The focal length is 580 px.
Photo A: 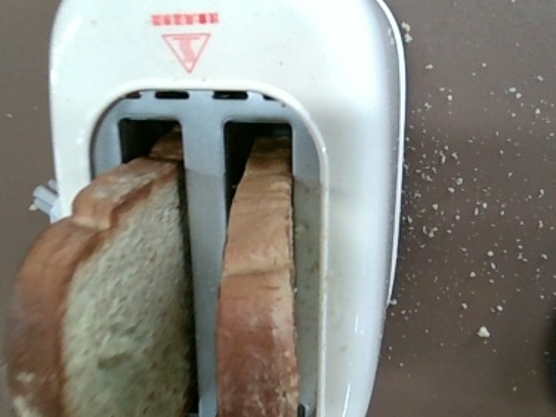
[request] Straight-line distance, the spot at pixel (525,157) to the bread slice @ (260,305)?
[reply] 261mm
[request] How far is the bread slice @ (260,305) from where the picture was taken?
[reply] 131mm
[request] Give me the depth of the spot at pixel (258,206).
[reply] 174mm
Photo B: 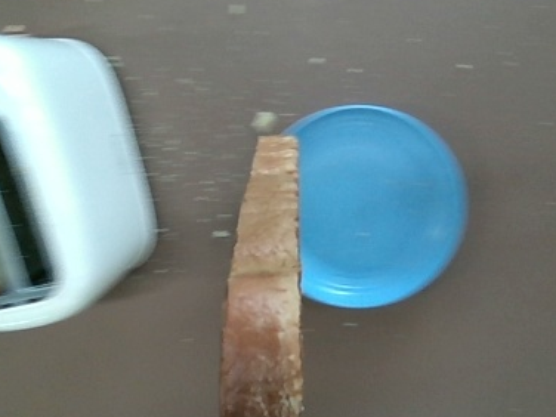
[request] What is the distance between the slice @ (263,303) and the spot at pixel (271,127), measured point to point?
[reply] 426mm
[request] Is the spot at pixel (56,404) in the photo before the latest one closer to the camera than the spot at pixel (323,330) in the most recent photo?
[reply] yes
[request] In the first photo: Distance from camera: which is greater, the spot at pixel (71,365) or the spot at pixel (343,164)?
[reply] the spot at pixel (343,164)
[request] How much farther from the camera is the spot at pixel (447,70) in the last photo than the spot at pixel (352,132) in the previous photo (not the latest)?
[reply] 330mm
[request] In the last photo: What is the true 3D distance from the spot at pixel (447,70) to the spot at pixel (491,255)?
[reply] 186mm
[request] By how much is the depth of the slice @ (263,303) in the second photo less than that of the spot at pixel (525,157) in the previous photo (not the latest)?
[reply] 198mm
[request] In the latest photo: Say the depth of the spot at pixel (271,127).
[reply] 554mm
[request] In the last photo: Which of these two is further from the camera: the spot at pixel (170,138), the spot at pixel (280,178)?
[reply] the spot at pixel (170,138)
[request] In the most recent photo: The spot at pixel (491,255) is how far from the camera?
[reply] 562mm
